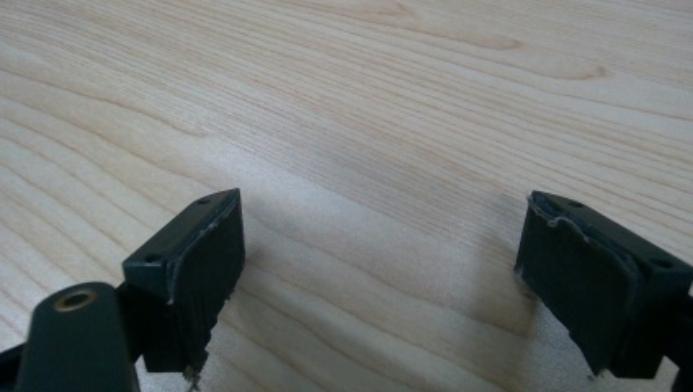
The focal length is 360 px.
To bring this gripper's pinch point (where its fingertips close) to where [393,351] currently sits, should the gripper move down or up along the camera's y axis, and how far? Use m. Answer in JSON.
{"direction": "down", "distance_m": 0.035}

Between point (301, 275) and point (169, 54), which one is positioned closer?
point (301, 275)

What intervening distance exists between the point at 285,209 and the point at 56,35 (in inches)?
5.18

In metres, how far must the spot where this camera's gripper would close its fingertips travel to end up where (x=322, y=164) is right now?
0.025

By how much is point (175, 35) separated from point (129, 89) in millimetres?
32

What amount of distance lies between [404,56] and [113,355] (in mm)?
135

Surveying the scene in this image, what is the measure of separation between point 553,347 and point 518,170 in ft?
0.179

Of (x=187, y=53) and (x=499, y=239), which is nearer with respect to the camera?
(x=499, y=239)

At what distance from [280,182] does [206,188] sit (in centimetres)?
2.4

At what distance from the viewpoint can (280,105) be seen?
0.131 metres

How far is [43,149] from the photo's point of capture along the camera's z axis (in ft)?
0.401

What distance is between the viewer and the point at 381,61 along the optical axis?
5.56 inches

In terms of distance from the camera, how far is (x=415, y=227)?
0.109m

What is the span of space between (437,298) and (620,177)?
7.6 centimetres

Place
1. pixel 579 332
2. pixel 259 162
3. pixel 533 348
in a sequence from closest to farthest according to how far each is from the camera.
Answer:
pixel 579 332 → pixel 533 348 → pixel 259 162

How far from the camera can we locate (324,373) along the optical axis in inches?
3.57

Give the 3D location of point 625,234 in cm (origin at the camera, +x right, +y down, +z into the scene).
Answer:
(5.3, 0.7, 6.7)

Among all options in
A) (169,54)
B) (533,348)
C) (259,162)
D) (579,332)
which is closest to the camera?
(579,332)

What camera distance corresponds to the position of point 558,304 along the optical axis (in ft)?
0.252

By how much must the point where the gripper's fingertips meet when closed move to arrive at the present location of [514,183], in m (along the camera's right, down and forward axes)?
(0.046, -0.010, 0.003)

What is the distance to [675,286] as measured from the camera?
0.185 ft

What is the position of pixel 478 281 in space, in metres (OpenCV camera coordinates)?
(0.038, 0.025, 0.101)

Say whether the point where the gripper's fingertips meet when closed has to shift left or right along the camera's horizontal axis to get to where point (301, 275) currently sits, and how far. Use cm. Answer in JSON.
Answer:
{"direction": "left", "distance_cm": 2.2}

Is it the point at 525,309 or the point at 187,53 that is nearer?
the point at 525,309

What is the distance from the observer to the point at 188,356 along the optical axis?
0.062 m

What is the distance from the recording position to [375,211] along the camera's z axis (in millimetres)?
111

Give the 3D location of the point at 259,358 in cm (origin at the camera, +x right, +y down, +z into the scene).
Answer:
(-2.3, 4.3, 9.2)
